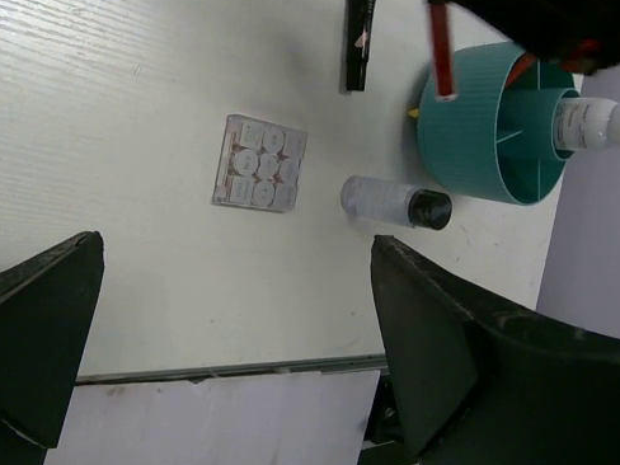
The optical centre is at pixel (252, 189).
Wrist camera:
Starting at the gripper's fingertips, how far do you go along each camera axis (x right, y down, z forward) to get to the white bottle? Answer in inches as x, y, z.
[11.3, -2.6, 9.0]

